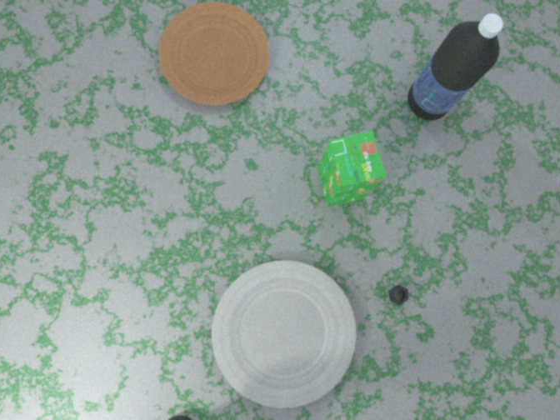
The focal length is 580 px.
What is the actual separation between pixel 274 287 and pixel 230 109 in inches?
13.72

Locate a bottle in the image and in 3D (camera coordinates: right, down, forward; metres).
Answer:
(456, 67), at (0.277, -0.223, 0.905)

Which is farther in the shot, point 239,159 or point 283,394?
point 239,159

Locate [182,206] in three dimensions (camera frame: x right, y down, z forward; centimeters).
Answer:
(-18.0, -0.7, 108.1)

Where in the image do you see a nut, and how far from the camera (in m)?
(404, 293), 1.060 m

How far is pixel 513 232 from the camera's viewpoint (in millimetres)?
1101

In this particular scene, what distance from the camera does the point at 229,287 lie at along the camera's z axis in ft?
3.420

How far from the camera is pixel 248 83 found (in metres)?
1.110

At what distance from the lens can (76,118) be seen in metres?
1.100

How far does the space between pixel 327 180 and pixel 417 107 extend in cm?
24.0

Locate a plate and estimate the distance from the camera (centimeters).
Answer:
(283, 334), 104.6 centimeters

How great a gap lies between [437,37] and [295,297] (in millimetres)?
592

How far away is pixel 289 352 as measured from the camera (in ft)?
3.418

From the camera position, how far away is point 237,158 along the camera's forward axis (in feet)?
3.612

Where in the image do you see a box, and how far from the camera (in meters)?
[350, 168], 0.909 meters

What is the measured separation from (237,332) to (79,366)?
0.277m

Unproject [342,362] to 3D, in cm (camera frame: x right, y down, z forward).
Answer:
(11.2, 27.2, 103.1)

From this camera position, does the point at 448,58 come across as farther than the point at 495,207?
No

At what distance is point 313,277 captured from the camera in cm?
105.6

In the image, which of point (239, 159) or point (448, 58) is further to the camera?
point (239, 159)

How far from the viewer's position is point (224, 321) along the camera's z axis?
1.036 metres
